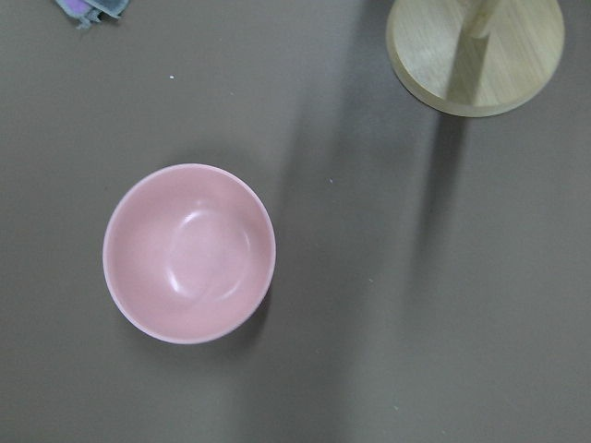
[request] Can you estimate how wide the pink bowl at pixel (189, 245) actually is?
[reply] 13.3cm wide.
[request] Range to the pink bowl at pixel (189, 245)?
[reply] The depth is 37.4cm.
